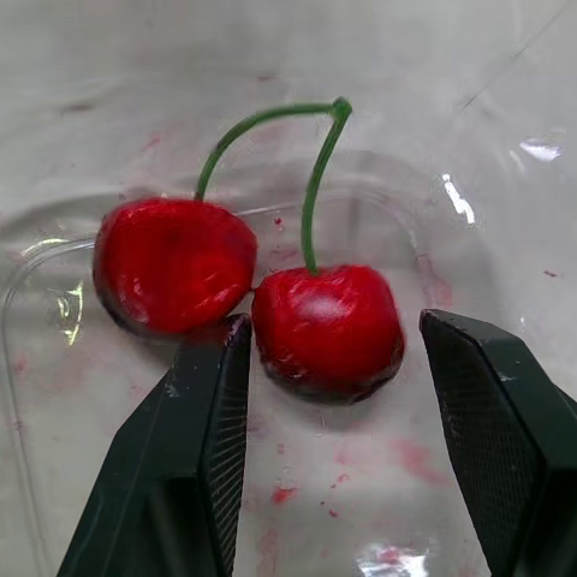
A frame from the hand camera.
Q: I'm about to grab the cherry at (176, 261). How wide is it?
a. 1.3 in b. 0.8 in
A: a
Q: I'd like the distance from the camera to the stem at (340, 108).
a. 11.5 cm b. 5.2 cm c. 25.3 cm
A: a
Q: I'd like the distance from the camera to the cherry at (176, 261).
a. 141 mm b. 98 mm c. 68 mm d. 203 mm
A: b
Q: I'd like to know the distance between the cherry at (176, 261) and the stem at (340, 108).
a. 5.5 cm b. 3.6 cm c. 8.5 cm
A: a
